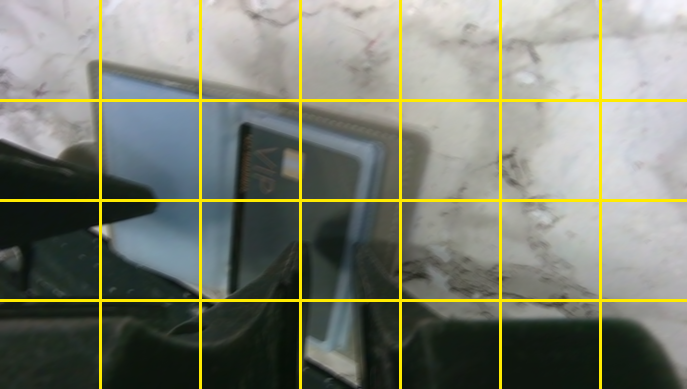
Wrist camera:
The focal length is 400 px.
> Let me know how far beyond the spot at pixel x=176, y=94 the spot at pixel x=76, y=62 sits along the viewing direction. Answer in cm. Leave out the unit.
4.2
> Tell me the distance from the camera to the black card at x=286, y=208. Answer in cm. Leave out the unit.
16.3
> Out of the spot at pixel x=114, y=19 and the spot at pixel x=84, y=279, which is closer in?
spot at pixel x=114, y=19
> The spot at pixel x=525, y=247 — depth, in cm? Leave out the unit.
13.7
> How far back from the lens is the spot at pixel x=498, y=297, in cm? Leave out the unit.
14.6
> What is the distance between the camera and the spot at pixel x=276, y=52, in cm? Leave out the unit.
15.8
